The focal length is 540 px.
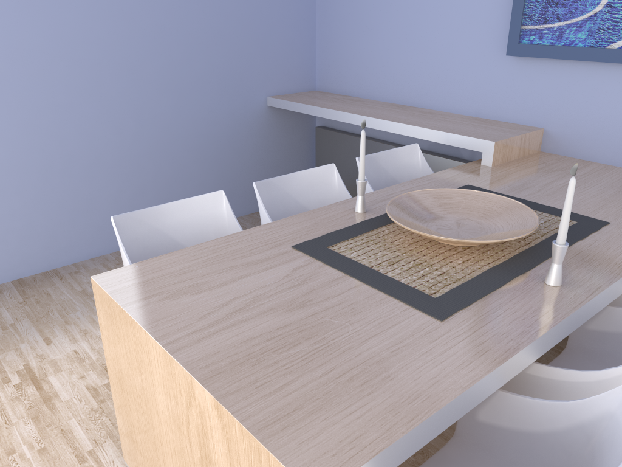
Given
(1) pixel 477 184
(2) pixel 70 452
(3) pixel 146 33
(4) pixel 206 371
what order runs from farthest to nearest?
(3) pixel 146 33, (1) pixel 477 184, (2) pixel 70 452, (4) pixel 206 371

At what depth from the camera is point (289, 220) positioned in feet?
6.43

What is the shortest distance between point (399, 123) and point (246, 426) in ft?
7.44

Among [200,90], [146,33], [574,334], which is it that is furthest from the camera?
[200,90]

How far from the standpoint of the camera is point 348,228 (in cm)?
188

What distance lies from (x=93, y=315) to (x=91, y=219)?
77 cm

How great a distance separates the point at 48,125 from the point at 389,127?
74.0 inches

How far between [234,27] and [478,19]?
5.01 ft

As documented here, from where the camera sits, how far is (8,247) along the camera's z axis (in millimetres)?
3001

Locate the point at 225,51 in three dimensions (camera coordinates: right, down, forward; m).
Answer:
(-0.56, -1.19, 3.51)

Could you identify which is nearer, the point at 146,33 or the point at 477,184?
the point at 477,184

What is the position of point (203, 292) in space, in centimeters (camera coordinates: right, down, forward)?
(-29, 16, 147)

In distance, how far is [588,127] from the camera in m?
2.65

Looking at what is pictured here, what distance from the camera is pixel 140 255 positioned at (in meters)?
1.90

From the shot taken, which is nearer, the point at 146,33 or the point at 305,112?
the point at 146,33

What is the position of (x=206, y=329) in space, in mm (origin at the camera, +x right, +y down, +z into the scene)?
(-253, 233, 1301)

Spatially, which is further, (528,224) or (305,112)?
(305,112)

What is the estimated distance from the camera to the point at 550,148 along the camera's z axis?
282 cm

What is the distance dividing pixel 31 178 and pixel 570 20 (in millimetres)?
2879

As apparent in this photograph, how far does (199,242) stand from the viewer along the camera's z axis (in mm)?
2060

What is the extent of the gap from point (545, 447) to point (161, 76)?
2.90m

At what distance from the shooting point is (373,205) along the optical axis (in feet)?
6.91

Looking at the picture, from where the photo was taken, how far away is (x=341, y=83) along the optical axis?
3.87 meters
